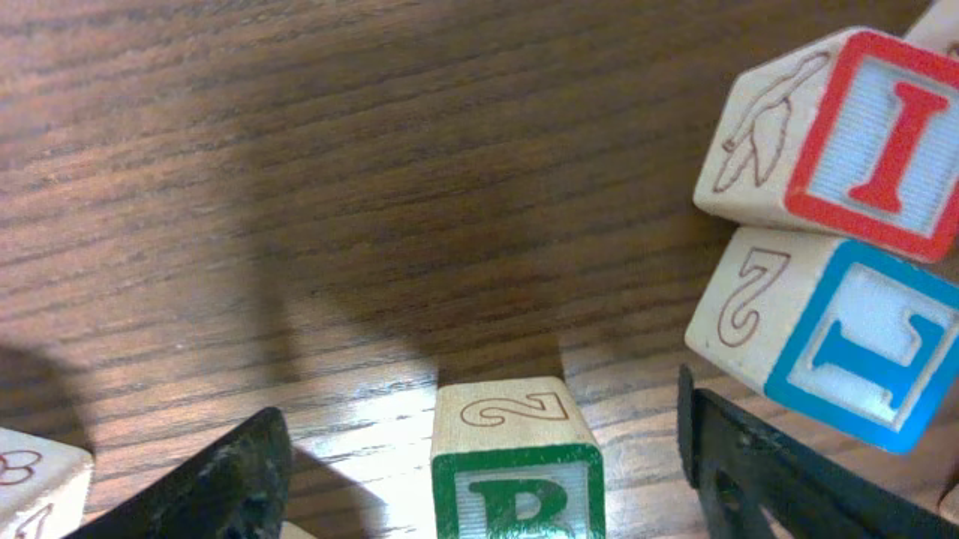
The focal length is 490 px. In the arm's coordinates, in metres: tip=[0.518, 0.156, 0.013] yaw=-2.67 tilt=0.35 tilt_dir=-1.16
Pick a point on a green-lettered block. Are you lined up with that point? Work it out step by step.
Green-lettered block: at (516, 434)
Going straight down, the gripper lands at: (473, 445)
Gap right in the image ≈ 0.007 m
Gap up in the image ≈ 0.005 m
Image right, in the arm's axes = (cos(yaw), sin(yaw)) = (cos(-2.67), sin(-2.67)) = (-0.891, -0.454)
Image up, in the arm's axes = (-sin(yaw), cos(yaw)) = (0.454, -0.891)
Move = gap right × image right + gap up × image up = 0.007 × (-0.891, -0.454) + 0.005 × (0.454, -0.891) = (-0.004, -0.008) m
Target = tip + move = (0.518, 0.156) + (-0.004, -0.008) = (0.514, 0.148) m
Distance to move = √((-0.004)² + (-0.008)²) = 0.009 m
Lined up (within 0.02 m)? 0.009 < 0.02, so yes
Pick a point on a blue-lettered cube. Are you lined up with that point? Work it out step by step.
Blue-lettered cube: at (839, 337)
Going straight down, the gripper lands at: (473, 445)
Gap right in the image ≈ 0.062 m
Gap up in the image ≈ 0.025 m
Image right, in the arm's axes = (cos(yaw), sin(yaw)) = (cos(-2.67), sin(-2.67)) = (-0.891, -0.454)
Image up, in the arm's axes = (-sin(yaw), cos(yaw)) = (0.454, -0.891)
Move = gap right × image right + gap up × image up = 0.062 × (-0.891, -0.454) + 0.025 × (0.454, -0.891) = (-0.044, -0.050) m
Target = tip + move = (0.518, 0.156) + (-0.044, -0.050) = (0.474, 0.106) m
Distance to move = √((-0.044)² + (-0.050)²) = 0.067 m
Lined up (within 0.02 m)? 0.067 ≥ 0.02, so no
